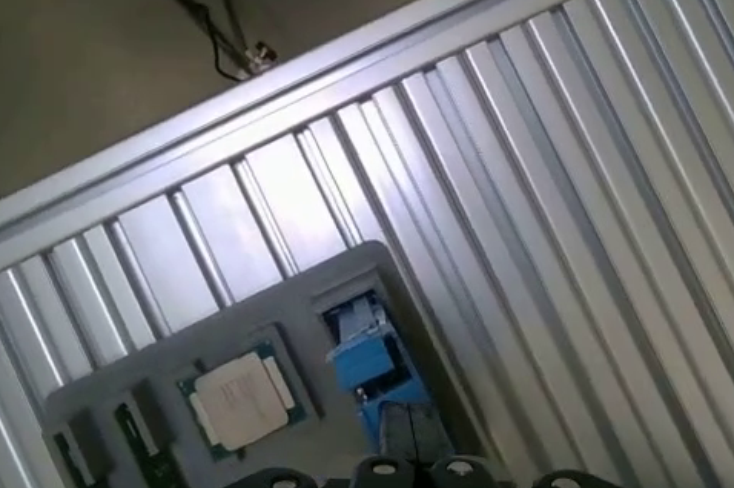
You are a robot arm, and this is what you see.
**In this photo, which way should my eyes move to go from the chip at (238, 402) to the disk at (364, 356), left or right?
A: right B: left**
A

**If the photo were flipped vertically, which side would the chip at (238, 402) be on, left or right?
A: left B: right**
A

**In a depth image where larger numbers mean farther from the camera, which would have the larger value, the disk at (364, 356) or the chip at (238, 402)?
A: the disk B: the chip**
B

